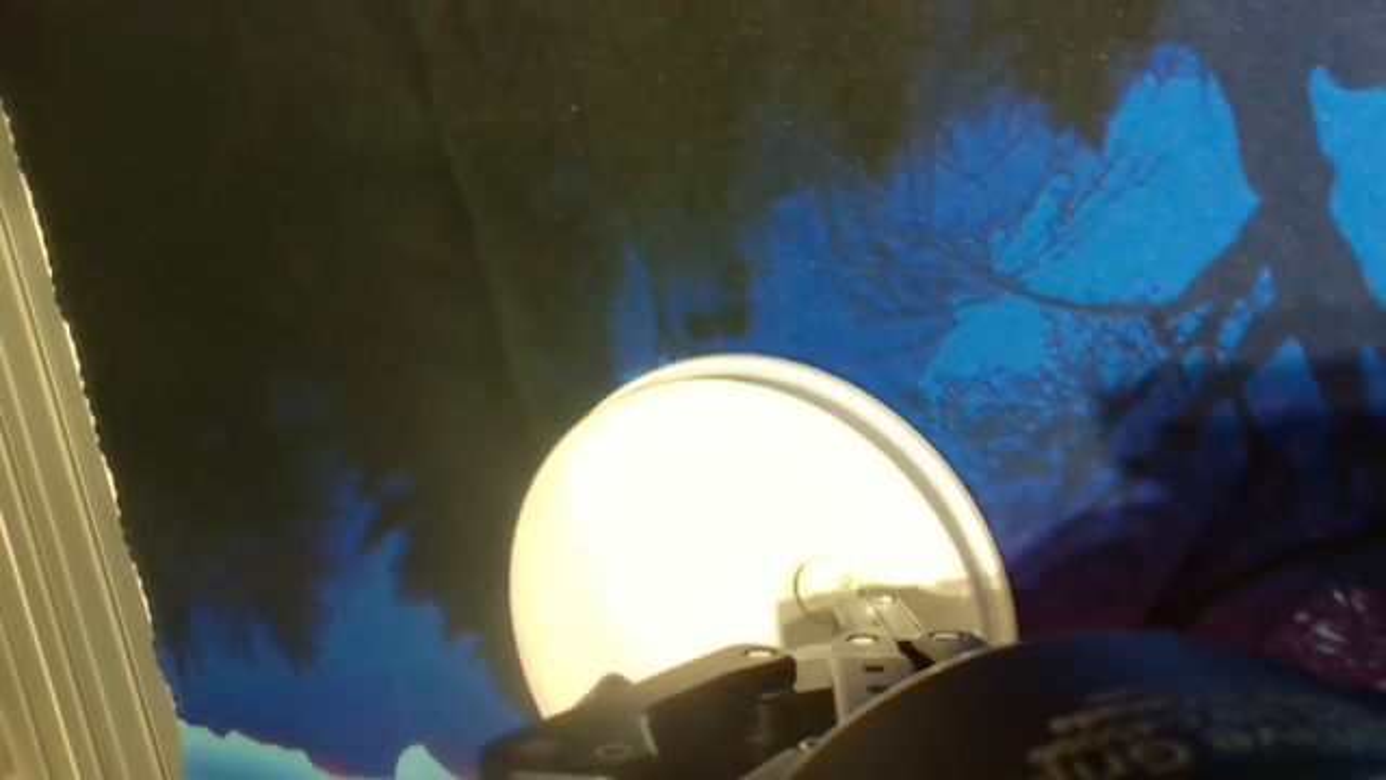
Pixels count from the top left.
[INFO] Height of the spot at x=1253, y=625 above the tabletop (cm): 0.0
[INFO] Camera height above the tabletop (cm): 24.2
